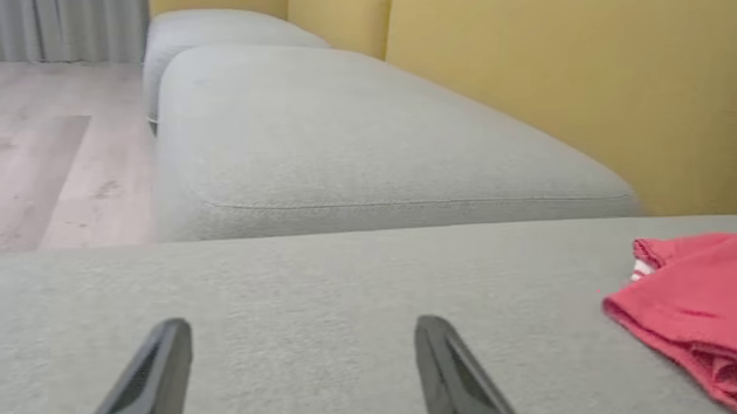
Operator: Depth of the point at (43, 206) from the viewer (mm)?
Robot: Roughly 1297mm
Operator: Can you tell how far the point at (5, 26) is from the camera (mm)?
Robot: Roughly 3088mm
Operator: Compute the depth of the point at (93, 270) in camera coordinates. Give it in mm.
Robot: Roughly 314mm
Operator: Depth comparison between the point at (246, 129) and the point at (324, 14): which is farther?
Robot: The point at (324, 14)
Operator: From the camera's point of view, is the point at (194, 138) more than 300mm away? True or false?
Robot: True
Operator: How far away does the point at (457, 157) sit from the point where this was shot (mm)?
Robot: Roughly 678mm
